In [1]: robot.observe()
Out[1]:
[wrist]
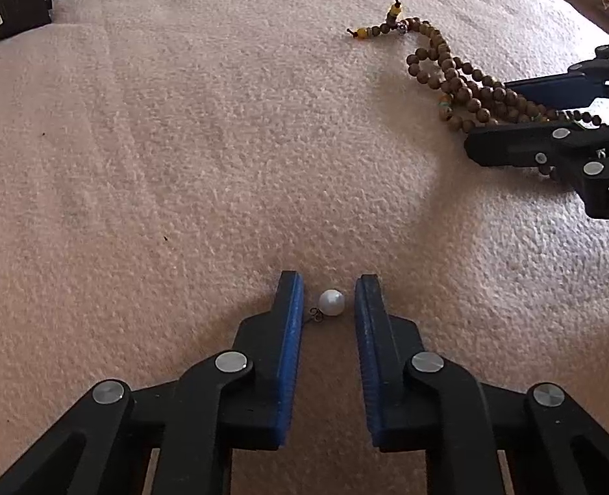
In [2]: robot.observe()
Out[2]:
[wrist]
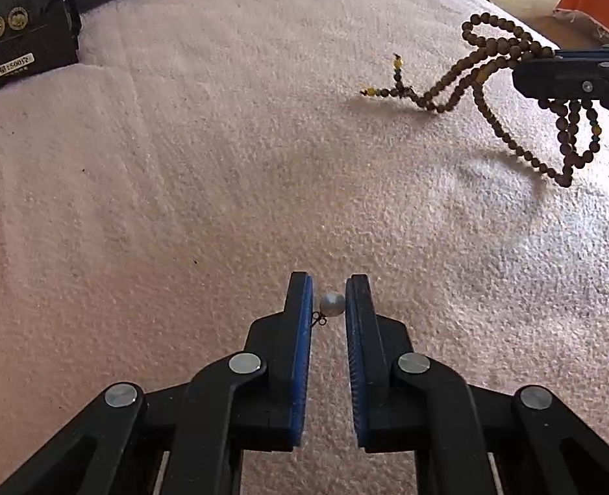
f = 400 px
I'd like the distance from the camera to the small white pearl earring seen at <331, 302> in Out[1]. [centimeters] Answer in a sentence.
Along the camera's viewing axis, the small white pearl earring seen at <331, 302> in Out[1] is 12.1 cm out.

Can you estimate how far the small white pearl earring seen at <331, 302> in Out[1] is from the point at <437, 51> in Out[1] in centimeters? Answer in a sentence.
The distance separating the point at <437, 51> in Out[1] and the small white pearl earring seen at <331, 302> in Out[1] is roughly 14.6 cm.

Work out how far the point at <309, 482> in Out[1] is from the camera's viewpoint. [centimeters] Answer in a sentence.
From where the picture was taken, the point at <309, 482> in Out[1] is about 9.9 cm away.

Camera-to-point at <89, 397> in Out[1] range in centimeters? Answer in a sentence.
The image puts the point at <89, 397> in Out[1] at a depth of 7.0 cm.

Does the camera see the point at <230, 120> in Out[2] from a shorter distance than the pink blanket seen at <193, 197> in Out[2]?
No

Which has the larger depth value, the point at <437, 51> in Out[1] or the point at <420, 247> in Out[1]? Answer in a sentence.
In terms of distance to the camera, between the point at <437, 51> in Out[1] and the point at <420, 247> in Out[1] the larger belongs to the point at <437, 51> in Out[1].

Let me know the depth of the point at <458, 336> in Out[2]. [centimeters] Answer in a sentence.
The point at <458, 336> in Out[2] lies at roughly 15.9 cm from the camera.

